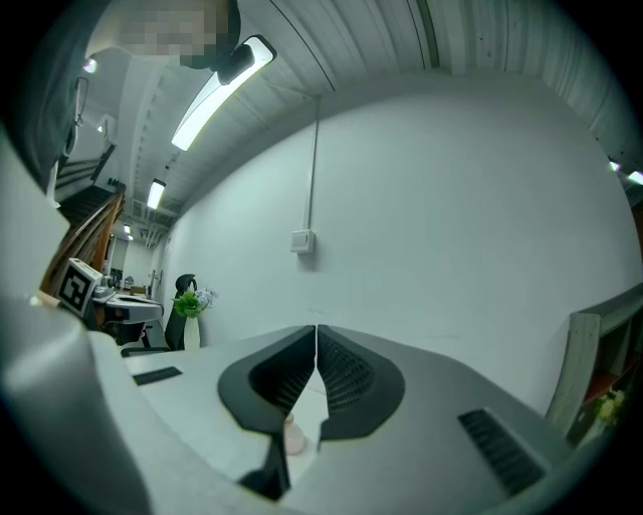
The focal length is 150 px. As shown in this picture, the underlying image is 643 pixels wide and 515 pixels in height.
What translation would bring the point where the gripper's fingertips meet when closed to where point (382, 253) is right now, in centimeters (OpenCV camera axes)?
(20.4, -5.4, 36.9)

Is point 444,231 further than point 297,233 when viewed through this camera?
No

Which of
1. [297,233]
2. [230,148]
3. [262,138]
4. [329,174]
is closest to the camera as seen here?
[297,233]

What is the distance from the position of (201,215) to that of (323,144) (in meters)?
1.663

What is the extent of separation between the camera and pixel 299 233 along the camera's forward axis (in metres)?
0.606

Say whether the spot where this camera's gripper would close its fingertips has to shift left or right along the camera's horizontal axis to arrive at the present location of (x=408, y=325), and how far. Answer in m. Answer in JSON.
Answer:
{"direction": "right", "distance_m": 0.262}

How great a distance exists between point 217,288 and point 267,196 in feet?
2.390

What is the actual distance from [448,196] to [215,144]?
2.220 meters

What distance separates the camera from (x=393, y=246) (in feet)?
1.514

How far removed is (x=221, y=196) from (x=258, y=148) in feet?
1.937

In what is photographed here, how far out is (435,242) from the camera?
399 millimetres

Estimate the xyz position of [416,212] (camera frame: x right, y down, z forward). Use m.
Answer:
(0.312, -0.137, 0.445)

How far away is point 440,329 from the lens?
1.117 feet

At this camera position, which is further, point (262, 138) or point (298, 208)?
point (262, 138)

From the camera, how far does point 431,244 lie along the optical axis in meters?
0.404

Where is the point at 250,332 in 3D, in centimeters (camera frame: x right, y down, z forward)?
(-36.7, 40.5, 69.2)

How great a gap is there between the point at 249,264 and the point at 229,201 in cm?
72.4

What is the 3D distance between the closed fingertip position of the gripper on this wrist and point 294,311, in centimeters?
52.6

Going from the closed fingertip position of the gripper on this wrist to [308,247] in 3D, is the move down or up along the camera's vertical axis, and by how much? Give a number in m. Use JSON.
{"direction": "up", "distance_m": 0.077}

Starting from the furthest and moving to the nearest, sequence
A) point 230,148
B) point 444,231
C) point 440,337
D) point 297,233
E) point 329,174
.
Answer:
point 230,148 > point 329,174 > point 297,233 > point 444,231 > point 440,337

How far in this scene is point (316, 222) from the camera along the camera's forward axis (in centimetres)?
63.2

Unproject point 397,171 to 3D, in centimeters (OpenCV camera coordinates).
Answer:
(28.9, -31.6, 50.4)

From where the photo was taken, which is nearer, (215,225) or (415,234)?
(415,234)

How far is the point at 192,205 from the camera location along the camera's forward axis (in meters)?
1.975

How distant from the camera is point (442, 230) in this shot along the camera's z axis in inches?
15.49

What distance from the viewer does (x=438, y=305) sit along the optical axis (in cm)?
36.0

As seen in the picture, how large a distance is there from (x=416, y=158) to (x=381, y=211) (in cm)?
27.2
